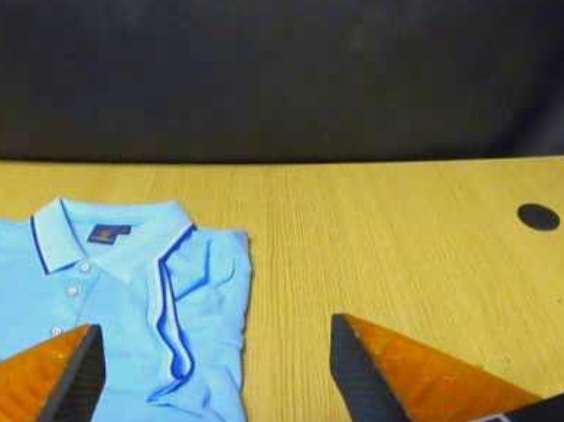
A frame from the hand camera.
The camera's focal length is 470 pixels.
Give the 3D distance separating pixel x=144, y=187 and pixel x=544, y=216.
A) 48.7cm
B) 29.2cm
Answer: A) 48.7cm
What is the distance between the camera and pixel x=432, y=35?
A) 105.1cm
B) 48.9cm
Answer: B) 48.9cm
Report the depth value at pixel x=531, y=215.
A) 49.7cm
B) 137.2cm
C) 69.7cm
D) 97.8cm
Answer: A) 49.7cm
What depth does the camera see pixel x=544, y=216 at?
A) 17.9cm
B) 82.2cm
C) 29.7cm
D) 49.4cm
Answer: D) 49.4cm
